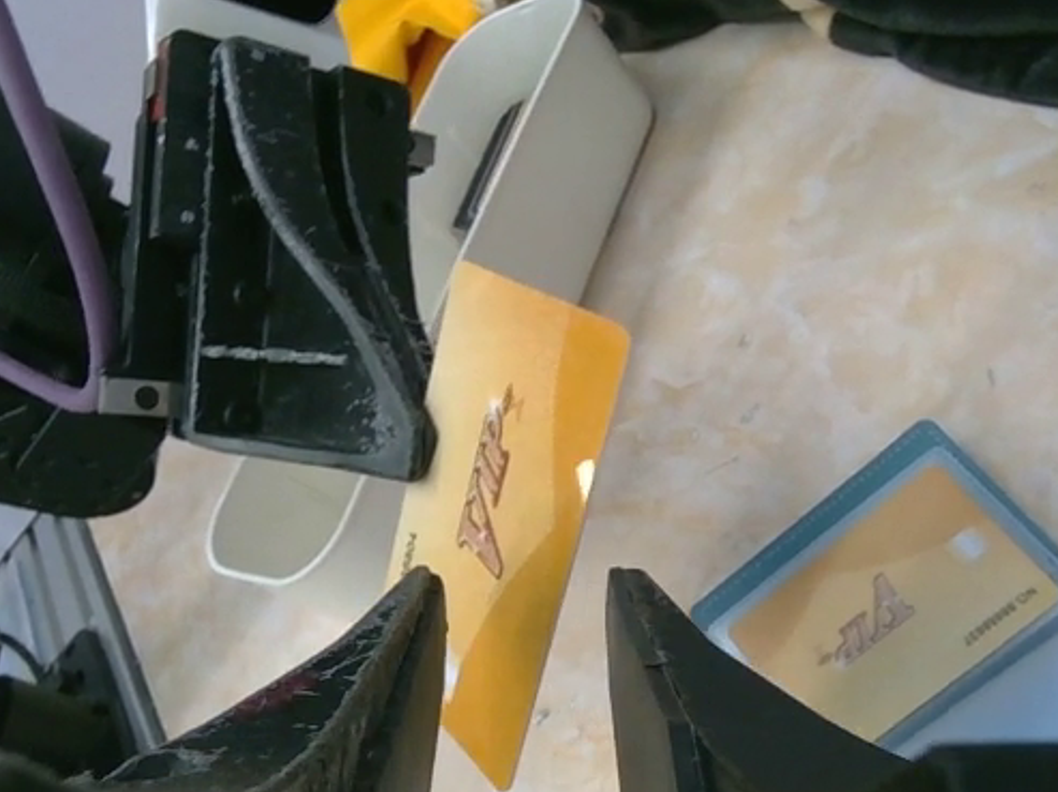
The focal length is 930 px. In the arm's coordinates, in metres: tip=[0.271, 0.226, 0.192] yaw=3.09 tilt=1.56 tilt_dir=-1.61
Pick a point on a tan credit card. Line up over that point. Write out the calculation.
Tan credit card: at (917, 595)
Going straight down, the gripper lands at: (554, 603)
Error right in the picture ≈ 0.029 m
Error up in the picture ≈ 0.066 m
Picture right, in the arm's axes = (cos(yaw), sin(yaw)) = (cos(3.09), sin(3.09)) = (-0.999, 0.052)
Picture up, in the arm's axes = (-sin(yaw), cos(yaw)) = (-0.052, -0.999)
Move = error right × picture right + error up × picture up = 0.029 × (-0.999, 0.052) + 0.066 × (-0.052, -0.999) = (-0.032, -0.064) m
New position = tip + move = (0.271, 0.226) + (-0.032, -0.064) = (0.239, 0.162) m
Distance to move = √((-0.032)² + (-0.064)²) = 0.072 m
Already lined up (within 0.02 m)? 0.072 ≥ 0.02, so no
